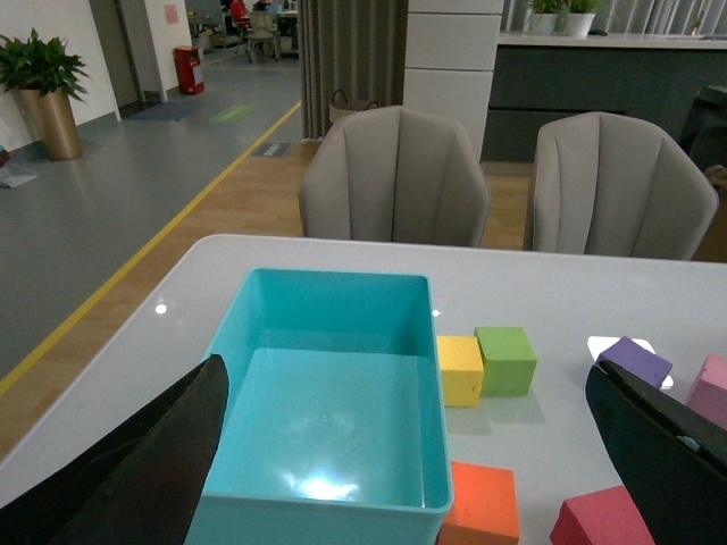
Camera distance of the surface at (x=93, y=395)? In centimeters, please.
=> 55.6
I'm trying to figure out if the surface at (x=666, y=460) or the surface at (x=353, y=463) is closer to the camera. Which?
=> surface at (x=666, y=460)
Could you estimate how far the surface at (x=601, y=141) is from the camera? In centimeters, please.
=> 98.4
